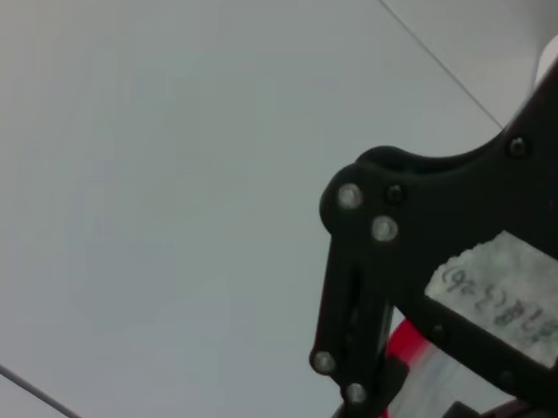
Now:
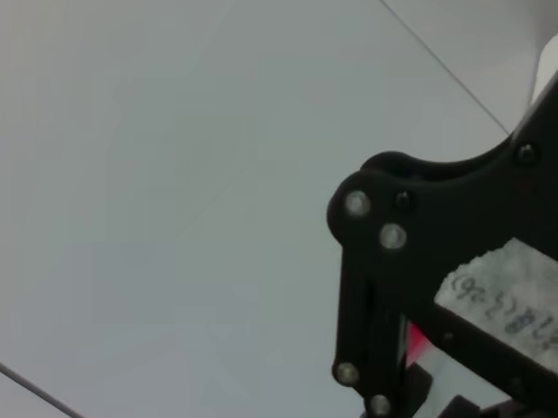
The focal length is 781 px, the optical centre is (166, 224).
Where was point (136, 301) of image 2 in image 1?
[136, 302]
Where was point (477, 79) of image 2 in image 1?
[477, 78]
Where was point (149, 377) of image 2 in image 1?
[149, 378]
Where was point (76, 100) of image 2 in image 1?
[76, 100]
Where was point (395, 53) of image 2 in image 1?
[395, 52]
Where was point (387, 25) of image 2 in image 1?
[387, 24]
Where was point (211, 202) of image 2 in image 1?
[211, 202]
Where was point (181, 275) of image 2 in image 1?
[181, 276]
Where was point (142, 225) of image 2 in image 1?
[142, 226]
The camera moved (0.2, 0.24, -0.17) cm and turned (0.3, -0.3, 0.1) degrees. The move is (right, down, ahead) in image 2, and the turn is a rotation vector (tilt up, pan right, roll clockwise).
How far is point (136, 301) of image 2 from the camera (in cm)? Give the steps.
In image 1: (136, 302)
Lens distortion: small
Corrected for the turn = (136, 302) rotated by (-0.3, 0.3, -0.1) degrees = (140, 306)
Shift in y = 306 - 301 = 5 px, too small to triangulate
Estimated depth ≈ 40.5 cm
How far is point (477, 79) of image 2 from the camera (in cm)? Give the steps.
In image 1: (477, 78)
Lens distortion: small
Corrected for the turn = (477, 78) rotated by (-0.3, 0.3, -0.1) degrees = (481, 81)
Shift in x = 481 - 477 = 4 px, too small to triangulate
Estimated depth ≈ 65.3 cm
